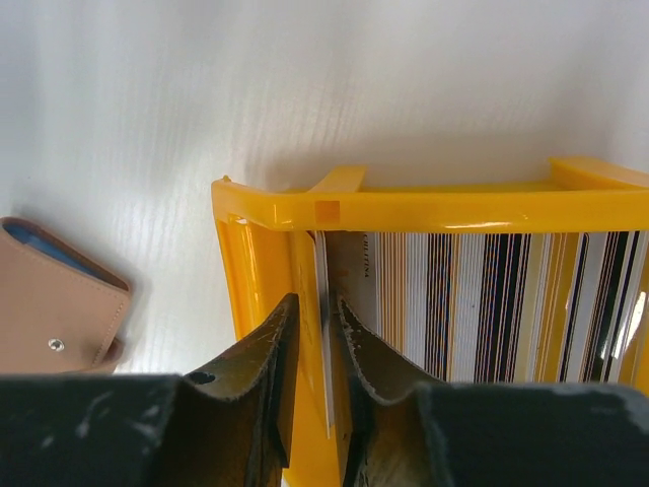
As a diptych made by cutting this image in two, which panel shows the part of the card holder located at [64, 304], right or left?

left

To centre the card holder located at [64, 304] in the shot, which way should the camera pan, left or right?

left

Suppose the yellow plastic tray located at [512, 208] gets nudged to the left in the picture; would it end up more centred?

yes

